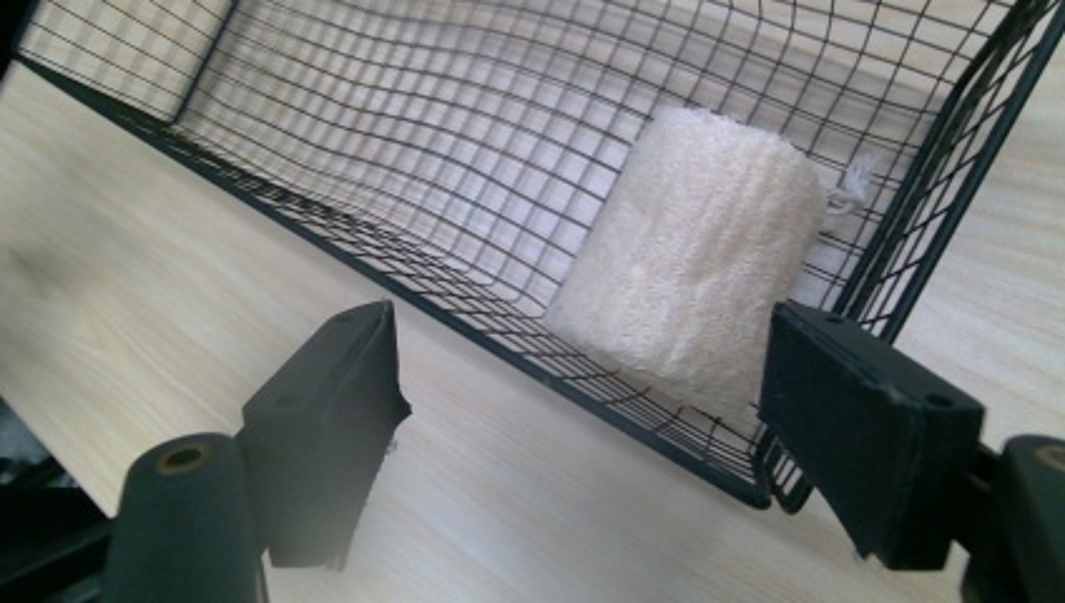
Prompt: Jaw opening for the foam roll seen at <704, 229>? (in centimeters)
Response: About 5.8 centimeters.

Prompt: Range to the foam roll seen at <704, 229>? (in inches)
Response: About 5.8 inches.

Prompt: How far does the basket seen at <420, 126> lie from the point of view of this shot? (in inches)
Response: About 10.4 inches.

